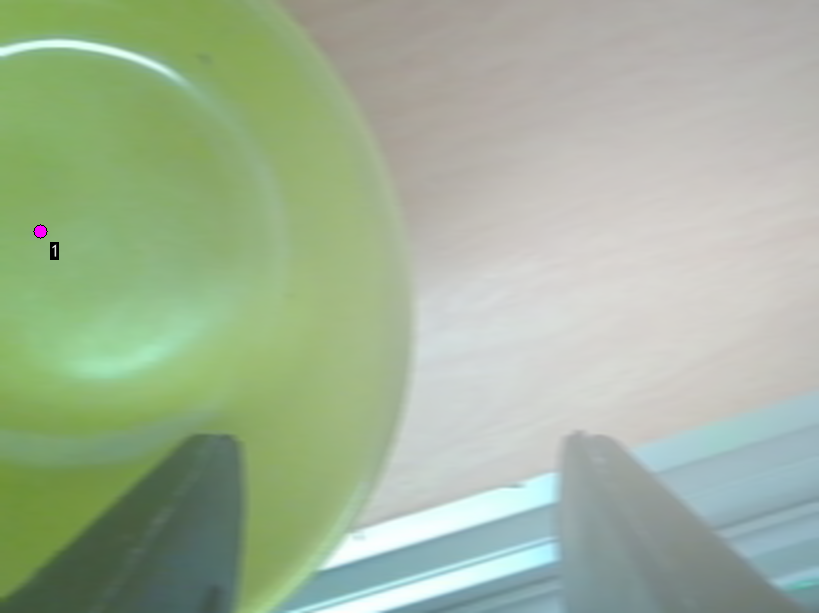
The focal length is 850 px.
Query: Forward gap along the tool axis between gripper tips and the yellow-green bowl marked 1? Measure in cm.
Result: ~6.1 centimetres
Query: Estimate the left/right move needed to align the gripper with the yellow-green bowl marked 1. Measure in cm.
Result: Left 6.6 centimetres
